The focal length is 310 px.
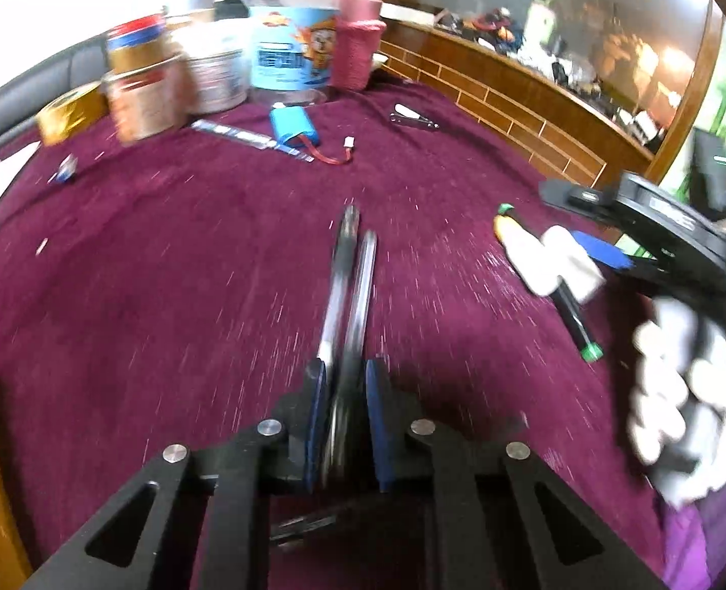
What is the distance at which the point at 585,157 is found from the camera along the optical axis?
0.614 m

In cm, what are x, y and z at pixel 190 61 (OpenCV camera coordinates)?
(-17.2, -23.9, 21.5)

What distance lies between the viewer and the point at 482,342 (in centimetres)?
17.3

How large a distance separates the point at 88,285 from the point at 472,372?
23.6cm

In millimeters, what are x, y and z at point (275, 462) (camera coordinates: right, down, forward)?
(-22, 43, 69)

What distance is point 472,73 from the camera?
72.9cm

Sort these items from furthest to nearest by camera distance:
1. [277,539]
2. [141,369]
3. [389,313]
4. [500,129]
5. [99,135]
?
[500,129] > [99,135] > [389,313] > [141,369] > [277,539]

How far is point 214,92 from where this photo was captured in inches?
10.16

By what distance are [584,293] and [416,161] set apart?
189 mm

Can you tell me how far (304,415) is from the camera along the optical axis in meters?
0.084

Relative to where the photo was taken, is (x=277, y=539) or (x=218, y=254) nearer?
(x=277, y=539)

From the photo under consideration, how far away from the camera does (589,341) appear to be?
17.7cm

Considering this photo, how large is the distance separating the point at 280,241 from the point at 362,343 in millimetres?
83

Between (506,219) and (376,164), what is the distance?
0.399 ft

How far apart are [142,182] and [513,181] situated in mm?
359

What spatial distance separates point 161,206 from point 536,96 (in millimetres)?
891

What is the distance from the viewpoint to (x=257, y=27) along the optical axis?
223 mm

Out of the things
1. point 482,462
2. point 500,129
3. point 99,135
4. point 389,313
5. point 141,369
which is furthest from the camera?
point 500,129

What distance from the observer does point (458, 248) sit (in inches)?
8.46

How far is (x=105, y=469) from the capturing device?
9.0 centimetres

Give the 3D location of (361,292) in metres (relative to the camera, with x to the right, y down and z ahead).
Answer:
(-0.001, -0.001, 0.173)

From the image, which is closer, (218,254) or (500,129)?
(218,254)

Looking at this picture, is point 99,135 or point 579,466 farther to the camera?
point 99,135
